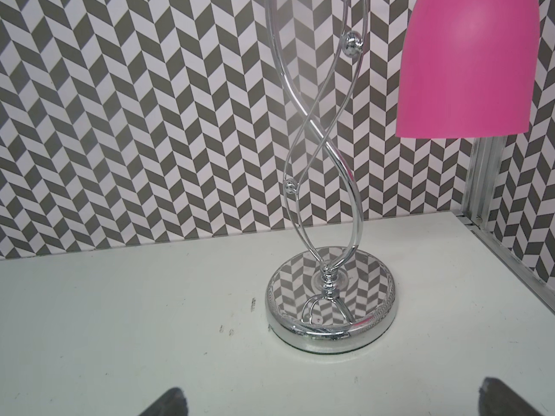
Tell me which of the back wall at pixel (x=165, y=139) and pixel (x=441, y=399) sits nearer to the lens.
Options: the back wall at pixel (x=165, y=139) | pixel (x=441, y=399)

pixel (x=441, y=399)

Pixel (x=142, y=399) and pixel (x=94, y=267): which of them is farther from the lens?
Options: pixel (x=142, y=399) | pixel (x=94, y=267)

pixel (x=94, y=267)

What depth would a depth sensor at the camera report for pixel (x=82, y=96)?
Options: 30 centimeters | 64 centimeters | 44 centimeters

44 centimeters

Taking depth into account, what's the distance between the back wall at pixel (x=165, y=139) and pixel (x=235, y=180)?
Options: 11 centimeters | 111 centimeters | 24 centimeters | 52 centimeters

11 centimeters

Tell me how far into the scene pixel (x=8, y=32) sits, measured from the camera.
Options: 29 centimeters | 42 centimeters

42 centimeters

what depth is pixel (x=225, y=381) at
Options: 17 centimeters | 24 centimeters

24 centimeters

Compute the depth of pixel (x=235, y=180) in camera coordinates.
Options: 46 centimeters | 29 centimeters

46 centimeters

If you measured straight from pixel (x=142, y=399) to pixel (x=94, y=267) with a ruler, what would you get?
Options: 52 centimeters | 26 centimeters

26 centimeters

